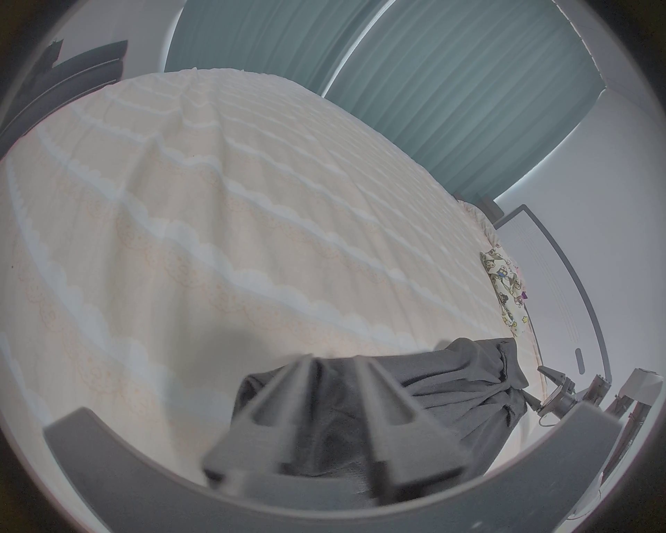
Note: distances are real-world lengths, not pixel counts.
Distance from the spot at pixel column 289, row 171 to the spot at pixel column 316, row 285?
Answer: Approx. 15.3 centimetres.
Say the depth of the spot at pixel column 432, row 128.
Answer: Approx. 108.2 centimetres.
Which is the more faraway one, the spot at pixel column 306, row 141 or the spot at pixel column 289, row 171?
Answer: The spot at pixel column 306, row 141.
In three-dimensional space, how far apart are the spot at pixel column 306, row 141 and the spot at pixel column 253, row 200?
Answer: Approx. 21.7 centimetres.
depth from camera for the spot at pixel column 272, row 112
Answer: Approx. 30.2 centimetres.
